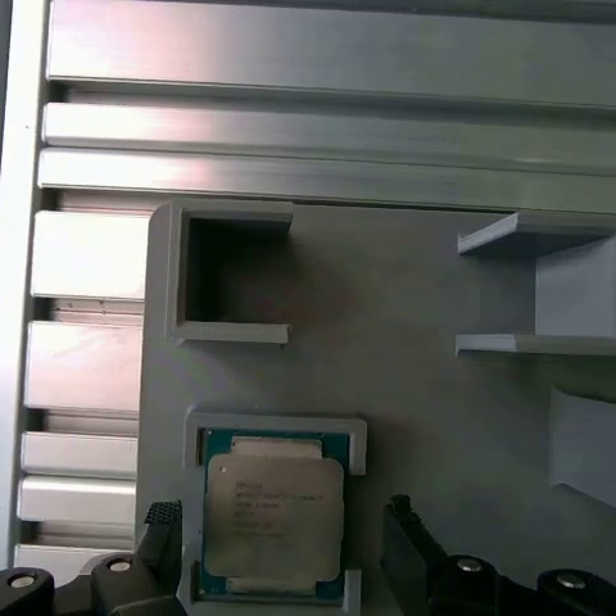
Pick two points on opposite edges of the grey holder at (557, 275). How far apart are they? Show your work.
Actual size ≈ 3.8 cm
Opposite edges: (545, 352), (548, 215)
Size in pixels = sqrt((548 - 545)^2 + (352 - 215)^2) = 137 px
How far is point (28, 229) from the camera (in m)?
0.183
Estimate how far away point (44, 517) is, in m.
0.180
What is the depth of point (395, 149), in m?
0.184
